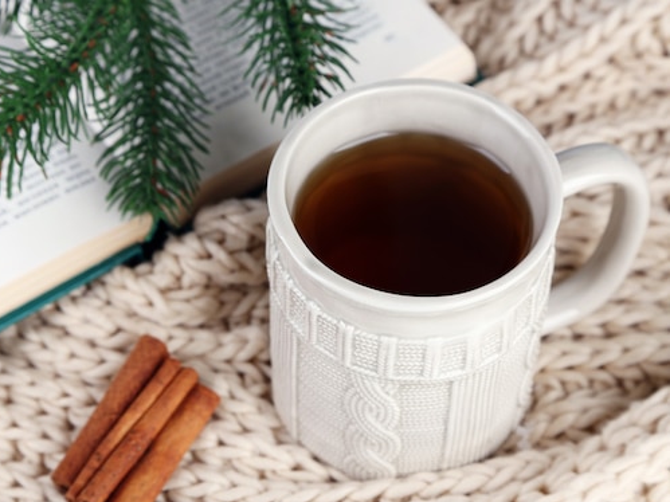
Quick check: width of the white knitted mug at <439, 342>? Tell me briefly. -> 9.6 centimeters
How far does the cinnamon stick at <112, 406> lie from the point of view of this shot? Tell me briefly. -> It's roughly 56.1 centimeters from the lens.
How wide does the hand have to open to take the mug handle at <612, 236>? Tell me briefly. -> I'd say 2.8 centimeters.
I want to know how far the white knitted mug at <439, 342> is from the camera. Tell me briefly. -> Looks like 47.5 centimeters.
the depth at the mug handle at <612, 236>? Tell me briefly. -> 53.7 centimeters from the camera.
